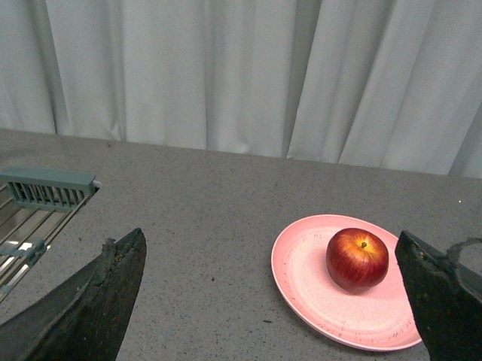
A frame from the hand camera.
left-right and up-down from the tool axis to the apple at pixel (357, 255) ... right: 13.9 cm, down: 20.1 cm
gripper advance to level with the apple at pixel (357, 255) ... 20.6 cm
